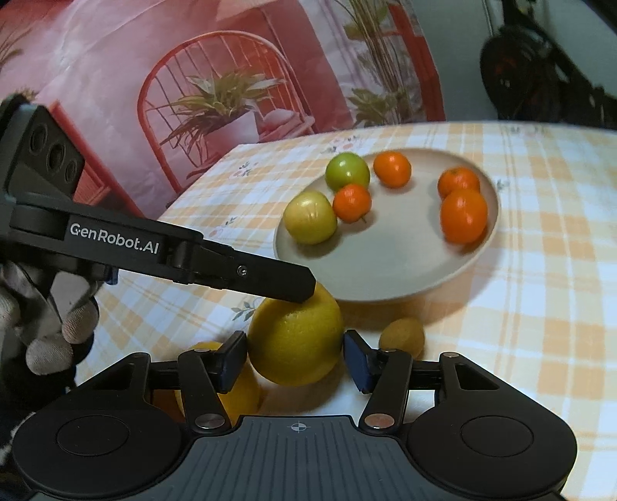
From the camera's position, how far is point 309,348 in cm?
12.5

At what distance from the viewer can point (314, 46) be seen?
593mm

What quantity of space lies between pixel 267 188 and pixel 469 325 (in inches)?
12.71

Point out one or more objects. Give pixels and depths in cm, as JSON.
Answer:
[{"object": "plate", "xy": [386, 270], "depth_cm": 20.7}, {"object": "red printed backdrop", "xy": [212, 77], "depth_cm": 56.1}, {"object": "small yellowish fruit", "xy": [402, 337], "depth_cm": 14.5}]

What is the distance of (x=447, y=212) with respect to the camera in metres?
0.183

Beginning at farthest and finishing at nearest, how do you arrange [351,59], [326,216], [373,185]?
[351,59] > [373,185] > [326,216]

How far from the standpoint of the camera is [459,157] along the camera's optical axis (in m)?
0.221

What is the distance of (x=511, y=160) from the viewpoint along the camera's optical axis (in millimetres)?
226

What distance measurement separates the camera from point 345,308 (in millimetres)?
204

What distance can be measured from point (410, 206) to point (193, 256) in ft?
0.684

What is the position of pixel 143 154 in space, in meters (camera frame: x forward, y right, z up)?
(0.604, -0.377, 0.286)

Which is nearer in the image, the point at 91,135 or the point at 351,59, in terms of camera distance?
the point at 91,135

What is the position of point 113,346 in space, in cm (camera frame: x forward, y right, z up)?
(30.3, -22.9, -9.7)

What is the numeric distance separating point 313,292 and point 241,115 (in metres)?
0.666

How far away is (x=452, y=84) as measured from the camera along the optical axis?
103.5 centimetres

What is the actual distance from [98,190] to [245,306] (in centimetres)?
62.2

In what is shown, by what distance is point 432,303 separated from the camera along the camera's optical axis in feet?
0.572

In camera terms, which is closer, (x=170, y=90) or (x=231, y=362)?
(x=231, y=362)
